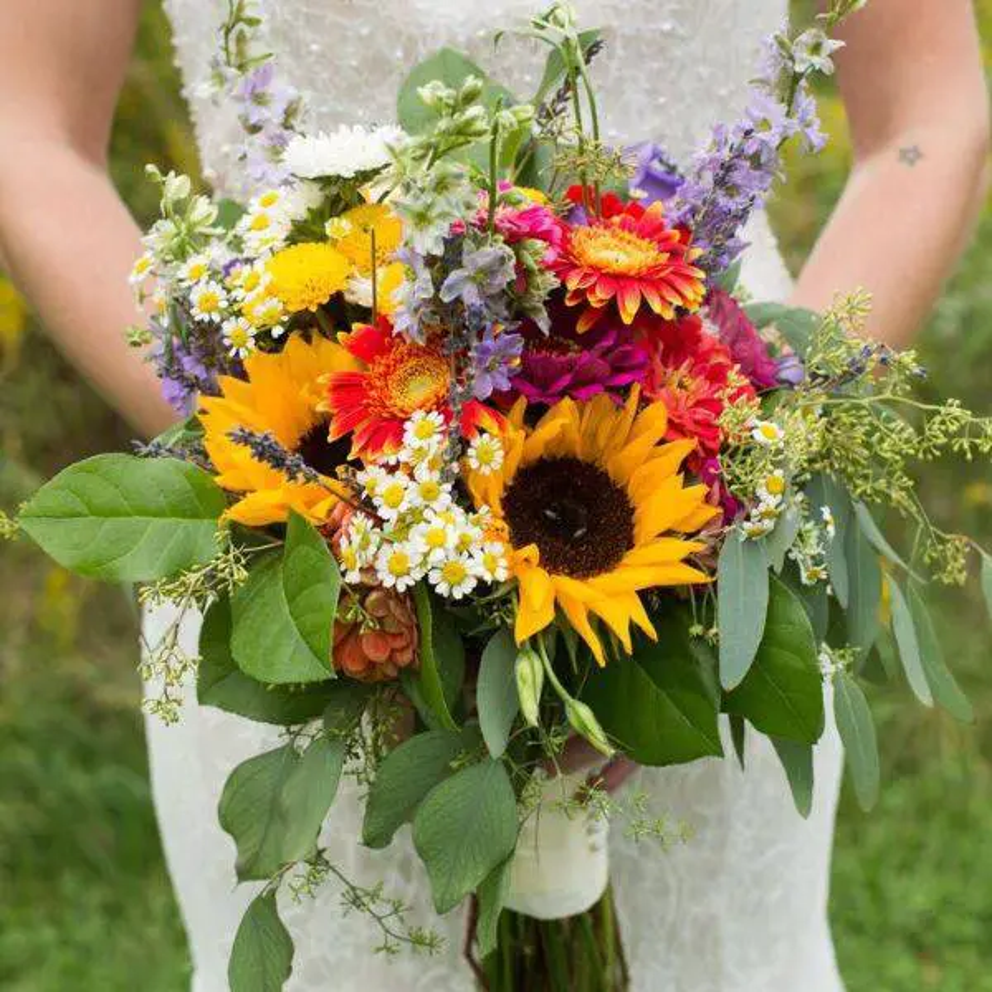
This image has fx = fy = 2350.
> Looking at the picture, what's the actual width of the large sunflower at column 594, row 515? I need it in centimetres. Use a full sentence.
For the large sunflower at column 594, row 515, the width is 12.7 centimetres.
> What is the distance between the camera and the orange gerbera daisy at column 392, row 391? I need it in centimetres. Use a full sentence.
The distance from the camera to the orange gerbera daisy at column 392, row 391 is 112.4 centimetres.
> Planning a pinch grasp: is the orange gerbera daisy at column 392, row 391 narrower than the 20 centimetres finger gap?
Yes.
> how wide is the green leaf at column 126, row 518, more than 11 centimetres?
No.
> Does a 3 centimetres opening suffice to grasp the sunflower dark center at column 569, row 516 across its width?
No.
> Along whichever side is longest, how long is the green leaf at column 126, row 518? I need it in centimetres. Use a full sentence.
Tip to tip, the green leaf at column 126, row 518 measures about 9.7 centimetres.
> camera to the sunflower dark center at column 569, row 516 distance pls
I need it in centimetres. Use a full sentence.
From the look of it, the sunflower dark center at column 569, row 516 is 115.6 centimetres from the camera.
